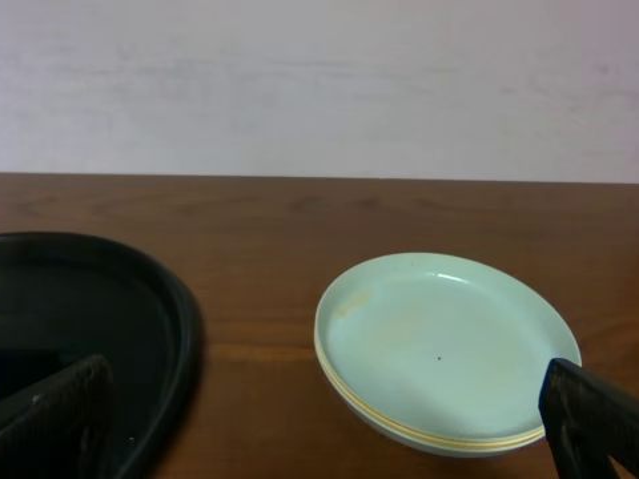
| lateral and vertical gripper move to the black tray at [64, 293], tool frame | Left by 22.1 centimetres, then down by 12.3 centimetres. |
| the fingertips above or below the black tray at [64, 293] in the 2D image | Below. |
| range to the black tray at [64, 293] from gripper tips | 34.7 centimetres. |
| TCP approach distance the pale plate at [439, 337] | 18.8 centimetres. |
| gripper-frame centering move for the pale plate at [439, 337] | Right by 8.6 centimetres, then down by 12.8 centimetres. |
